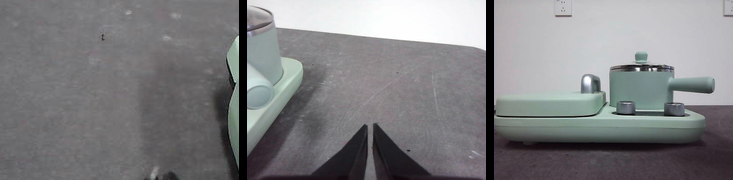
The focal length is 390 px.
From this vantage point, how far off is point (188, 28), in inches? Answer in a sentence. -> Point (188, 28) is at a depth of 19.4 inches.
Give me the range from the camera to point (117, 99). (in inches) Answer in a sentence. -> The z-distance from the camera to point (117, 99) is 14.0 inches.
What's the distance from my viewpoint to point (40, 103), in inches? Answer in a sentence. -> From where the picture was taken, point (40, 103) is about 13.6 inches away.
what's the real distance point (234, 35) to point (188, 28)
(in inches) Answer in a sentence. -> The direct distance between point (234, 35) and point (188, 28) works out to 2.3 inches.
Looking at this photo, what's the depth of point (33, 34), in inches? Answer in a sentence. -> The camera is separated from point (33, 34) by 17.8 inches.
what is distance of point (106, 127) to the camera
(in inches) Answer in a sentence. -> As far as I can tell, point (106, 127) is 12.7 inches from the camera.
